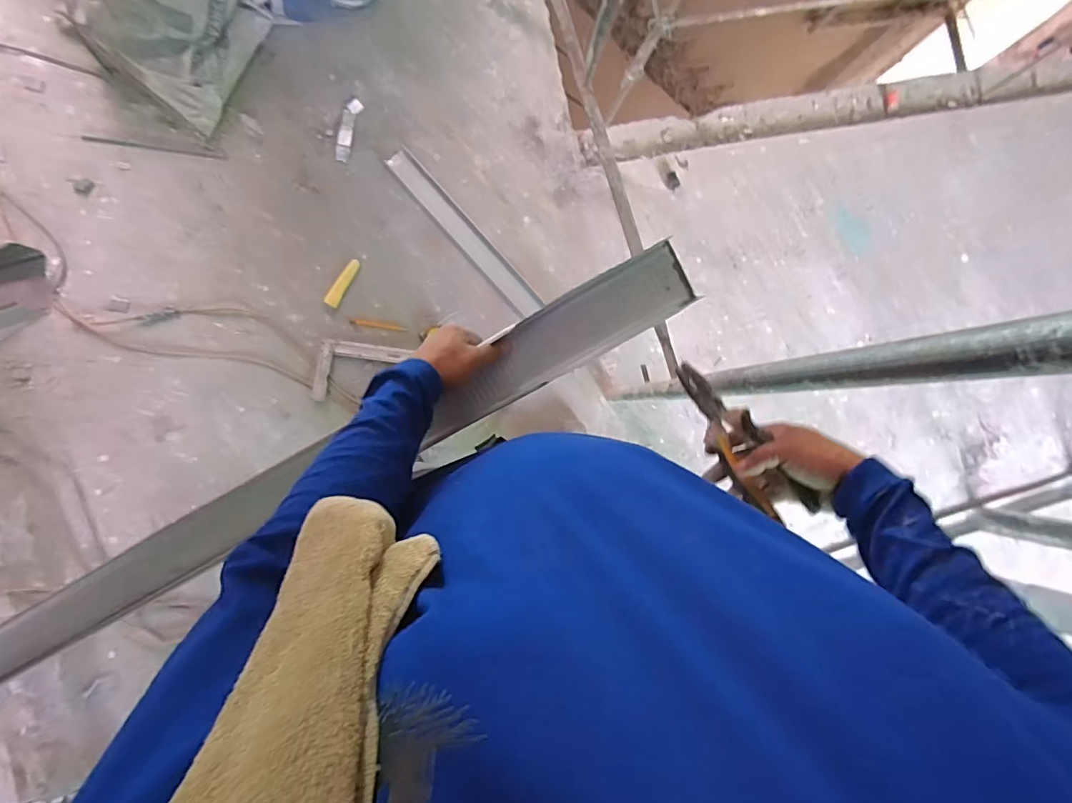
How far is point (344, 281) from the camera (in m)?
1.286
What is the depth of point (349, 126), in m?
1.309
